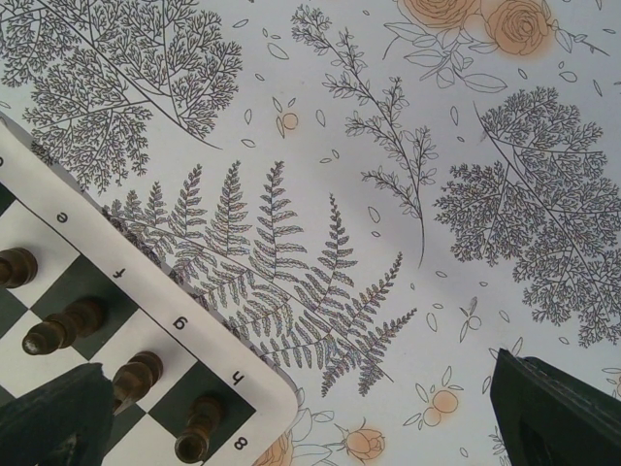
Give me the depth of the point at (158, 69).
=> 189 millimetres
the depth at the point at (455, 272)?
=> 201 millimetres
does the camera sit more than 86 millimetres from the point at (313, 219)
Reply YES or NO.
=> YES
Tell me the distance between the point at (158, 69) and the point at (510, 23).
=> 165 millimetres
